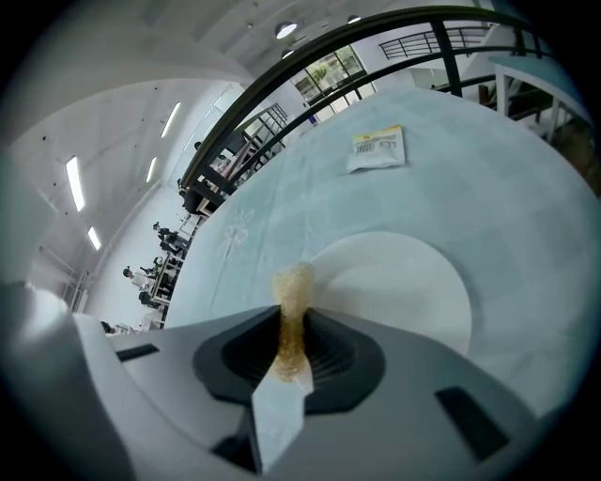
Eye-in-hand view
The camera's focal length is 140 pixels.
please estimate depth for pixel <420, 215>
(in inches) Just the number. 4.4
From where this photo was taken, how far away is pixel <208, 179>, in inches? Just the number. 28.9
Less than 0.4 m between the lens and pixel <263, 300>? Yes.
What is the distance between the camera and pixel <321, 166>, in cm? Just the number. 25.8
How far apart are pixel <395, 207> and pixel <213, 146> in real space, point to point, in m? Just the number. 0.791
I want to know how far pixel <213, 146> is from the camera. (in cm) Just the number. 56.9
